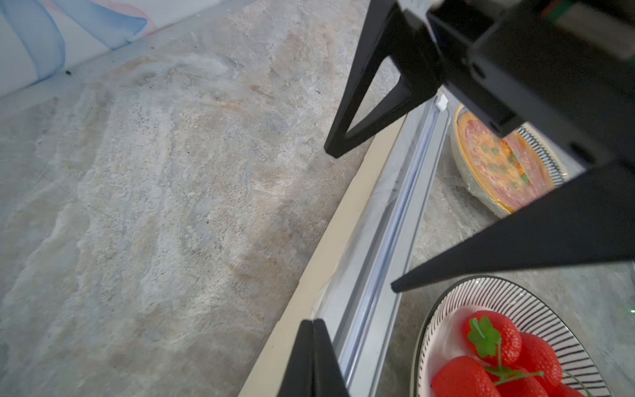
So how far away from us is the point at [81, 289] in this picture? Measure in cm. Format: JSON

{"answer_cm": 14.6}

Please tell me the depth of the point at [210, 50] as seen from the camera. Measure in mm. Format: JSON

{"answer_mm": 266}

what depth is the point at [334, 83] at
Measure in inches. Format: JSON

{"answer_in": 12.2}

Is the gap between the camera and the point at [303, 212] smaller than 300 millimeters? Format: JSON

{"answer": true}

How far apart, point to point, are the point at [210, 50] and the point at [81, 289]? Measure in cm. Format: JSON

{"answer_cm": 25.6}

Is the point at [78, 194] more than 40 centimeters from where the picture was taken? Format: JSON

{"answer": false}

